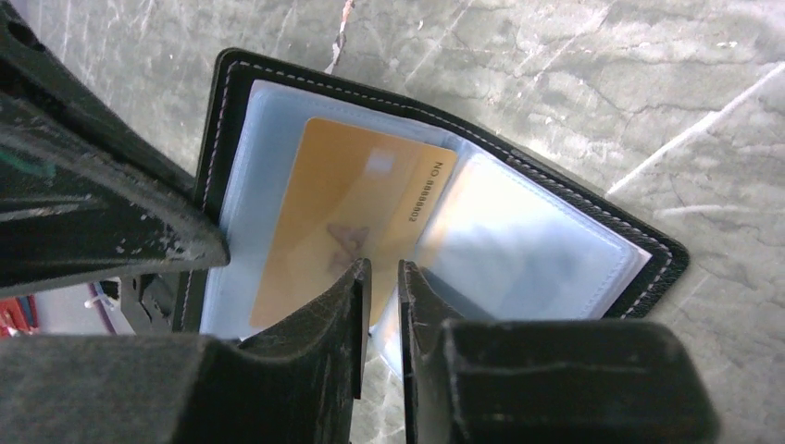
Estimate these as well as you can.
Prompt: Give the straight-line distance between the card holder at (549, 256) and the tool tip. Give it in millimetres.
Response: 58 millimeters

Prompt: Give the straight-line distance between the tan-orange credit card at (368, 178) and the tool tip. Give it in millimetres.
Response: 39 millimeters

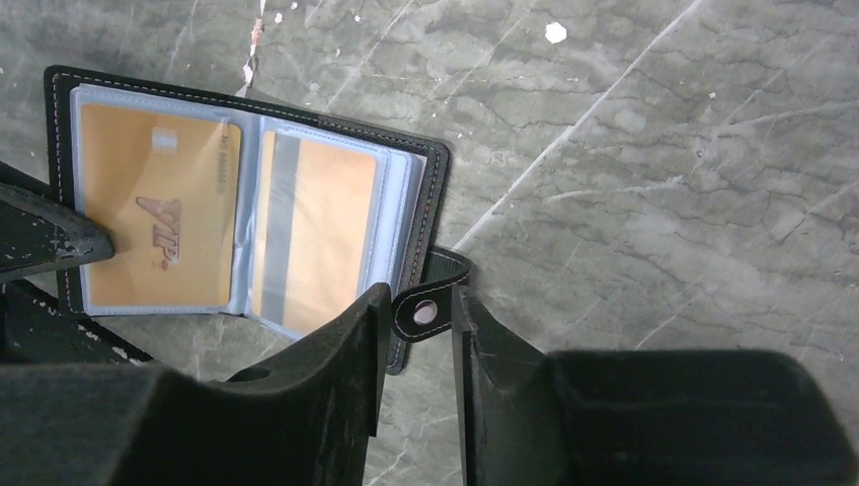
Prompt: Give the straight-line distance between the card holder at (263, 201) and the tool tip. Give it in millimetres.
Response: 88 millimeters

Prompt: Give the straight-line distance between the black leather holder at (437, 268) and the tool tip. Give it in millimetres.
Response: 33 millimeters

